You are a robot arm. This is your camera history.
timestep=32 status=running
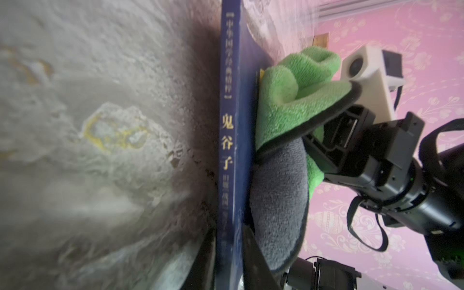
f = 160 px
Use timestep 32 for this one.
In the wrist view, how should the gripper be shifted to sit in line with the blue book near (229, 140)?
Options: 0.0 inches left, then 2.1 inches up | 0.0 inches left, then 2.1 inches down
0.0 inches left, then 2.1 inches up
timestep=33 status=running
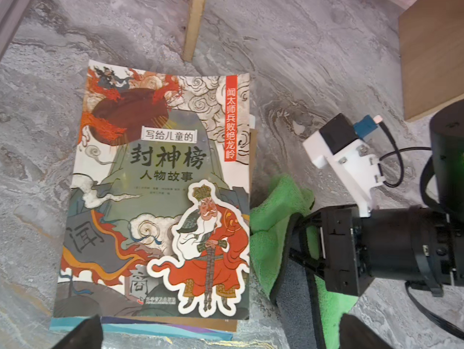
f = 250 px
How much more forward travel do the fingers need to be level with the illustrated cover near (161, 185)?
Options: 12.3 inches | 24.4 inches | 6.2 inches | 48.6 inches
6.2 inches
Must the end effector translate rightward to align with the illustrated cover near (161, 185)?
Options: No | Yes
No
